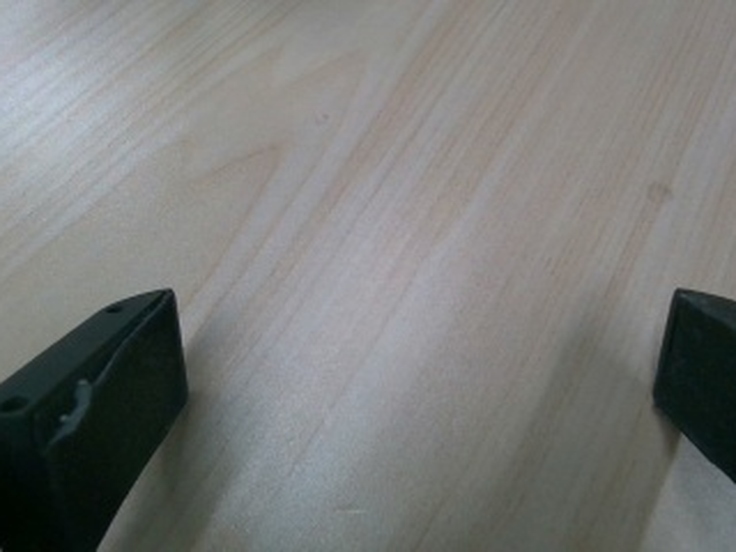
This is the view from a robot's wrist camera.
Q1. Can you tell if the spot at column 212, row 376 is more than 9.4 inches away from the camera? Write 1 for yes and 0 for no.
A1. 0

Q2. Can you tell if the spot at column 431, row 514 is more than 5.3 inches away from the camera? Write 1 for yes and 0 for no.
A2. 0

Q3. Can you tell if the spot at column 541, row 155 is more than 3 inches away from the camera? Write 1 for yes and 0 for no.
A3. 1

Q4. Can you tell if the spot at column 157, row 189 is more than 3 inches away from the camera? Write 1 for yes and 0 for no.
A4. 1

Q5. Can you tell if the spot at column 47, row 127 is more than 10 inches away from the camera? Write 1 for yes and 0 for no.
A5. 0

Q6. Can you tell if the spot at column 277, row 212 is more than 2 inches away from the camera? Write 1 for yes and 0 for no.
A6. 1

